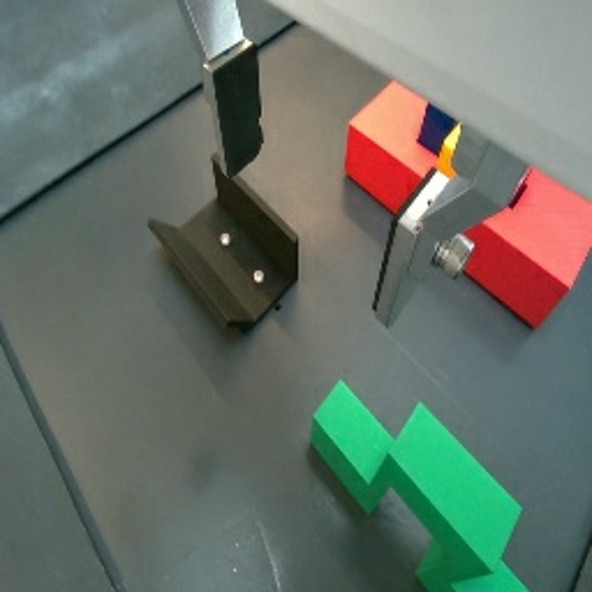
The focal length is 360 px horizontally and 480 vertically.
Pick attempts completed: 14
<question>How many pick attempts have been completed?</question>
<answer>A total of 14 pick attempts have been completed.</answer>
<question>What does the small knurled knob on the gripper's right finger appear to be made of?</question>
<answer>Shiny, silver-coloured metal</answer>
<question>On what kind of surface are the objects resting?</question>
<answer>A flat, dark grey surface</answer>
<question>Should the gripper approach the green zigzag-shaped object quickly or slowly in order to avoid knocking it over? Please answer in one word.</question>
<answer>Slowly</answer>
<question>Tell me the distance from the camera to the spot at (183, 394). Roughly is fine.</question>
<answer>31 cm</answer>
